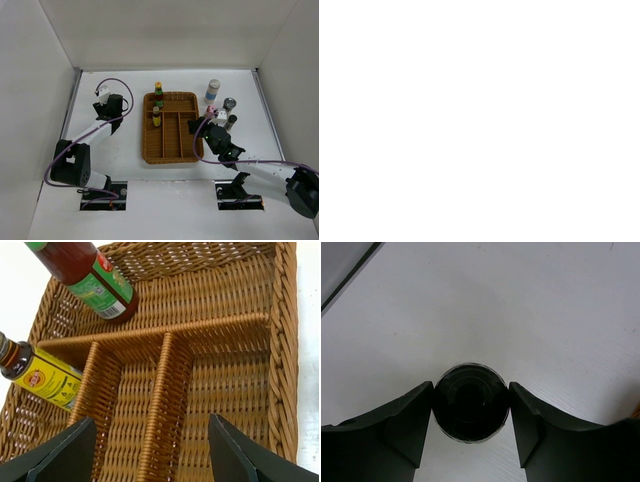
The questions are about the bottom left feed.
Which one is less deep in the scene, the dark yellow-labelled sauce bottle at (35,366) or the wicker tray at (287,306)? the wicker tray
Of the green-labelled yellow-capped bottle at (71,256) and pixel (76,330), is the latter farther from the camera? yes
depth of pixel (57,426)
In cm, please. approx. 36.4 centimetres
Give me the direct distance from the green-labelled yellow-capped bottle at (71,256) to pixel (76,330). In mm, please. approx. 133 millimetres
